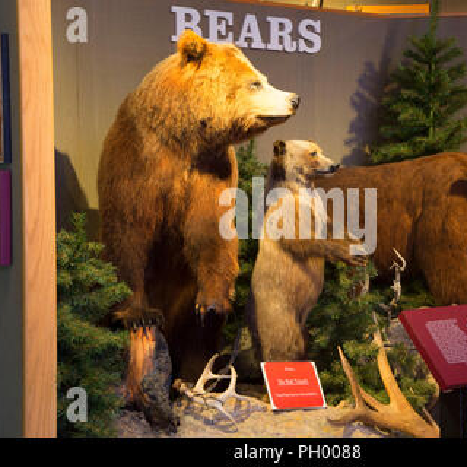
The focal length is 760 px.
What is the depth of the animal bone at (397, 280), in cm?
422.7
